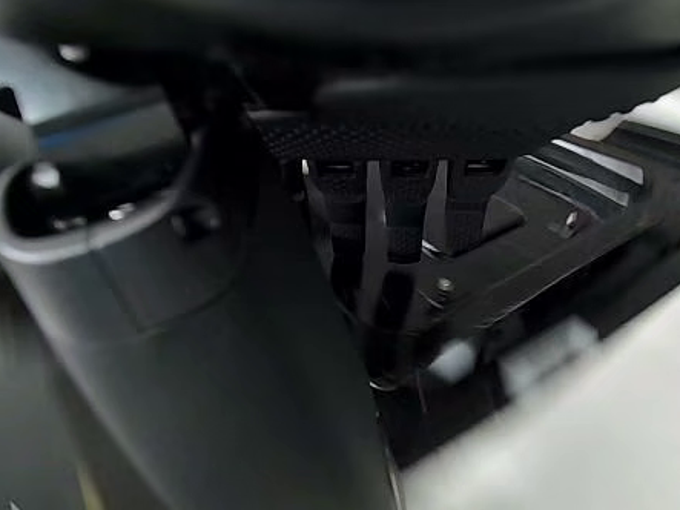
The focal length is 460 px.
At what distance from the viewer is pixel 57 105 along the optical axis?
0.049 m

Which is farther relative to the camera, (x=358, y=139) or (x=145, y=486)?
(x=145, y=486)

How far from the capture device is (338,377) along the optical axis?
63 mm

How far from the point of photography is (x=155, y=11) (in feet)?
0.152

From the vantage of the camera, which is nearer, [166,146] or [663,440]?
[166,146]

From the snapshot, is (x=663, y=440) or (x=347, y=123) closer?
(x=347, y=123)

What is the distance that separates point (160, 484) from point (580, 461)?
0.129m

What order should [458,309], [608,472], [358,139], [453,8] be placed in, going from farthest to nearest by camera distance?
[458,309] > [608,472] > [358,139] > [453,8]

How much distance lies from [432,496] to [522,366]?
0.058 metres

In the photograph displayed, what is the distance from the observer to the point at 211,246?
0.168 feet

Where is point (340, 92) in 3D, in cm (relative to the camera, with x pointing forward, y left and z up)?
(5.4, 0.0, 1.8)

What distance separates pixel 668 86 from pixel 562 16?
0.068 ft

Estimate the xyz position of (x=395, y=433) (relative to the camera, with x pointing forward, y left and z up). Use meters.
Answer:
(0.136, -0.017, -0.055)

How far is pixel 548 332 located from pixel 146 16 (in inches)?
6.47

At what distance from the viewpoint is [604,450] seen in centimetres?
13.8

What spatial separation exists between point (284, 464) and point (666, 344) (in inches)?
7.22

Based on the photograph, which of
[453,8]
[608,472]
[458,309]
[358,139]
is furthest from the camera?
[458,309]

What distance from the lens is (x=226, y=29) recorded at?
0.157 ft

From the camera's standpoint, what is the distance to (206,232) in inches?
1.99

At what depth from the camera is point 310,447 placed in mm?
61

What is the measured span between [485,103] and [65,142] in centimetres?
4.4

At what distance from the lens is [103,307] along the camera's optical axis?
50 millimetres

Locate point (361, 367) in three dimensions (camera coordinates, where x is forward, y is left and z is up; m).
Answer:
(0.069, -0.003, -0.017)
